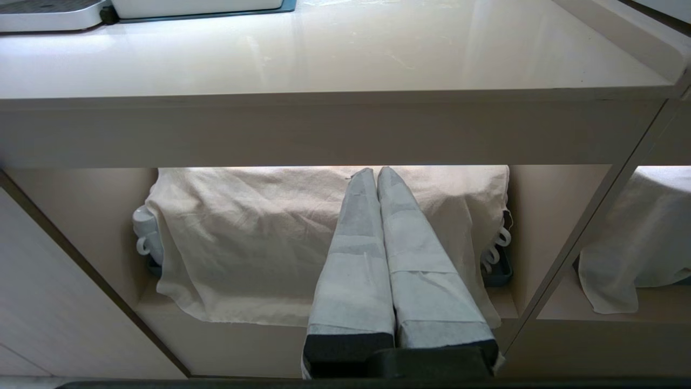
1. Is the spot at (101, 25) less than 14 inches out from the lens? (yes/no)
No.
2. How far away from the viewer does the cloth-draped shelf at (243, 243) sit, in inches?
Approx. 28.4 inches.
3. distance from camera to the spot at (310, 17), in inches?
Approx. 22.1 inches.
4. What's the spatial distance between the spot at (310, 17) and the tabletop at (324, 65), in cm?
Approx. 19.7 centimeters.
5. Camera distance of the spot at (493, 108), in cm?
Approx. 37.3 centimeters.
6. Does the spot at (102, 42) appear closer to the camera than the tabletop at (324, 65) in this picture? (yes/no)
No.
